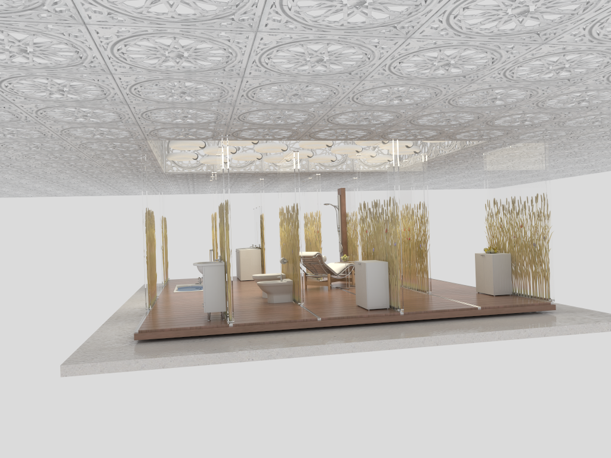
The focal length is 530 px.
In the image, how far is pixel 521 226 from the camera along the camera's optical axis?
8931mm

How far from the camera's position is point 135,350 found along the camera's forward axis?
6590 millimetres

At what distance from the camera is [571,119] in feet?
26.2

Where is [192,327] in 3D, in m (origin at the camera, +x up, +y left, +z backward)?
(-1.34, 1.53, -7.18)

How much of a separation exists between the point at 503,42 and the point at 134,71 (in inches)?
130

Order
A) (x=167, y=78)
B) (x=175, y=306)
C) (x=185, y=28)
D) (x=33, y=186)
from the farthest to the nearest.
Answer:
1. (x=33, y=186)
2. (x=175, y=306)
3. (x=167, y=78)
4. (x=185, y=28)

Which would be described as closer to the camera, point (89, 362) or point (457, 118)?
point (89, 362)

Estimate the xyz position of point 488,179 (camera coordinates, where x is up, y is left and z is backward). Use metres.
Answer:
(0.92, -3.43, -9.88)

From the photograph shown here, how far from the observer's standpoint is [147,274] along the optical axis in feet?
29.8

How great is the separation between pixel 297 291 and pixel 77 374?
152 inches

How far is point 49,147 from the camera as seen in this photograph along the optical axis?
8901mm

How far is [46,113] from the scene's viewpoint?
6.44 metres

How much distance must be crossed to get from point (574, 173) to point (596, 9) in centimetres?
1471

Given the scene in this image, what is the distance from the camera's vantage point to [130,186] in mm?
16596

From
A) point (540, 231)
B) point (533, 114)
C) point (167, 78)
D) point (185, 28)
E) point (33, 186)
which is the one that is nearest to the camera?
point (185, 28)

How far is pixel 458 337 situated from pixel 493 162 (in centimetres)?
412

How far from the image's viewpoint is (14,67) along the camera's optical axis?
4.70 m

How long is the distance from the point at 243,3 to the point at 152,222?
6737 mm

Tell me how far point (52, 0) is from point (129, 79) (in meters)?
1.76

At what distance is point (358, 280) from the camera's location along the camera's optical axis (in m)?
8.45

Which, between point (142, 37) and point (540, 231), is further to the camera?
point (540, 231)

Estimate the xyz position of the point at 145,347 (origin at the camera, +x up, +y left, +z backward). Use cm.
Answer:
(-151, 202, -671)

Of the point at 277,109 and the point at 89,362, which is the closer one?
the point at 89,362
